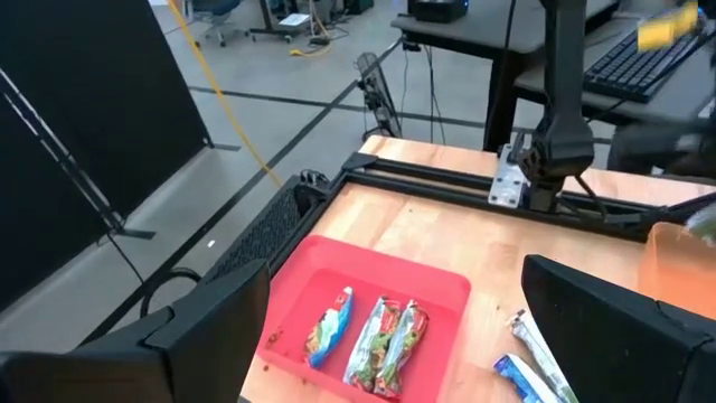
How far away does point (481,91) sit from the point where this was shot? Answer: It's about 2.78 metres away.
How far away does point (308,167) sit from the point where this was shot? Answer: It's about 2.29 metres away.
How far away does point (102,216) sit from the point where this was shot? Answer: It's about 1.94 metres away.
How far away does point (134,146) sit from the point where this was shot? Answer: It's about 2.06 metres away.
